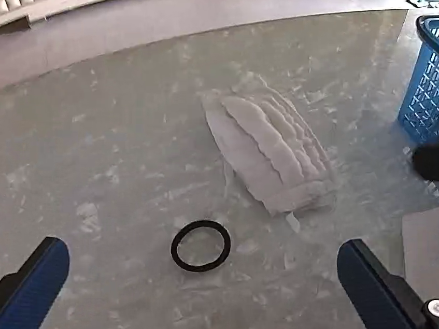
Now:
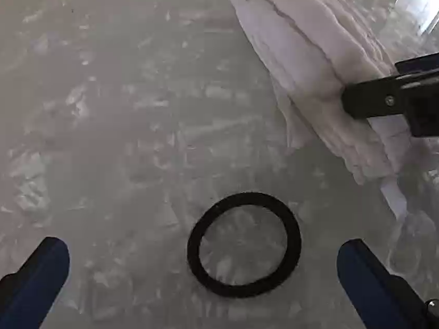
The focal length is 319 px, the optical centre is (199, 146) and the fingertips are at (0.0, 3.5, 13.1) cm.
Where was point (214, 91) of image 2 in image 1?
[190, 167]
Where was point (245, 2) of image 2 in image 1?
[210, 108]
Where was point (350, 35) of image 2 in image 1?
[273, 128]
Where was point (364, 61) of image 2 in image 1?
[280, 141]
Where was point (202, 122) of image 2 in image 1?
[181, 185]
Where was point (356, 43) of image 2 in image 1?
[276, 133]
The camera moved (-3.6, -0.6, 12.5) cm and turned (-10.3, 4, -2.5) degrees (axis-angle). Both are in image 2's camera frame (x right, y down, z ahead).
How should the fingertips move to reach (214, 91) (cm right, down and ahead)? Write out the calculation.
Same point in image 1: (190, 167)
Lens distortion: small
Without the rotation = (190, 167) rotated by (10.3, -4, 2.5) degrees = (168, 109)
Disparity in x = 168 - 214 = -46 px
Pixels from centre = 168 - 199 = -31 px
Depth = (focal length × move right - pixels from centre × move ahead) / disparity = (319 × (-3.6) - (-31) × 12.5) / (-46) = (-1148.4 - (-387.5)) / (-46) = -760.9 / (-46) = 16.5 cm
Right of the camera = (x - centre x) × depth / focal length = (214 - 199) × 16.5 / 319 = 0.8 cm
Down from the camera = (y - centre y) × depth / focal length = (91 - 146) × 16.5 / 319 = -2.8 cm
From the fingertips = (right, down, depth) - fingertips = (0.8, -2.8, 16.5) - (0.0, 3.5, 13.1) = (0.8, -6.3, 3.4) cm
Would closing now pinch that exact spot? no
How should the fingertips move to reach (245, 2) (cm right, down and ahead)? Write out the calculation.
Same point in image 1: (210, 108)
Lens distortion: too large to triangulate
Depth by eye ≈ 19.2 cm
Right of the camera ≈ 3.0 cm
Down from the camera ≈ -9.4 cm
From the fingertips = (right, down, depth) - fingertips = (3.0, -9.4, 19.2) - (0.0, 3.5, 13.1) = (3.0, -12.9, 6.1) cm
Would closing now pinch that exact spot? no
